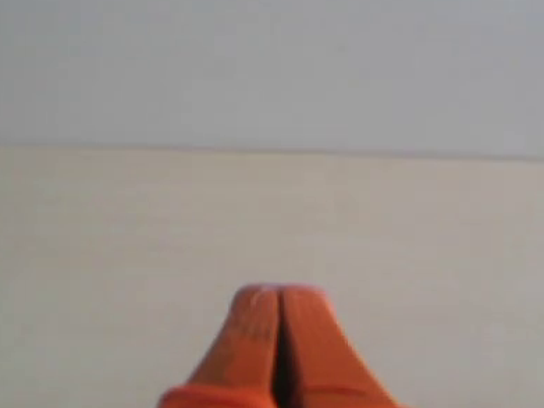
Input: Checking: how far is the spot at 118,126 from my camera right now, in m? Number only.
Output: 0.641
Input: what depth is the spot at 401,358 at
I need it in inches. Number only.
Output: 20.2
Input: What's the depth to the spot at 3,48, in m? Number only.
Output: 0.575
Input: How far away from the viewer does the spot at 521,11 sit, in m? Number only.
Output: 0.576
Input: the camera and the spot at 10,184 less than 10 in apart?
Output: nope
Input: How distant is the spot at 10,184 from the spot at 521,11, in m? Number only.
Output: 0.468
